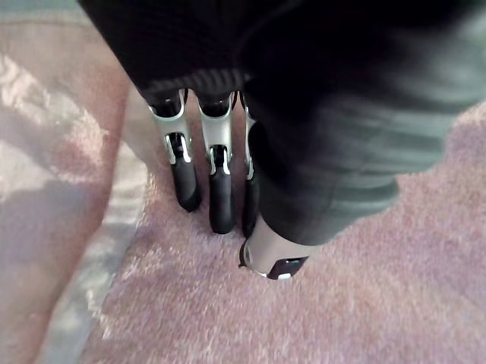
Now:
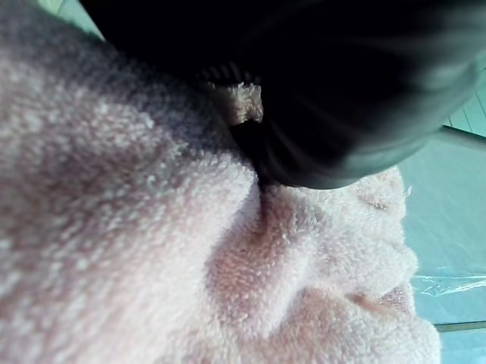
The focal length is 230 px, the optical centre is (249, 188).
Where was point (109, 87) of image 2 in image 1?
out of view
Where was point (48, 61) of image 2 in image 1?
out of view
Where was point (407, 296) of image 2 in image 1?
out of view
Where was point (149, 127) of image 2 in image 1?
out of view
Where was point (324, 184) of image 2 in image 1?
moved
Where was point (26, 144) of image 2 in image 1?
out of view
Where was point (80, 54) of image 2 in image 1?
out of view
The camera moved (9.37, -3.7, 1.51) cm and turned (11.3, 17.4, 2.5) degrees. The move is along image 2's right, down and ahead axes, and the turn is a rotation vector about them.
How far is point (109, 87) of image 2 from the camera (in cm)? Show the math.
Same point in image 1: out of view, so can't triangulate
Estimated depth ≈ 6.8 cm
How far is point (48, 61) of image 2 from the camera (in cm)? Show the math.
Same point in image 1: out of view, so can't triangulate
Estimated depth ≈ 6.0 cm
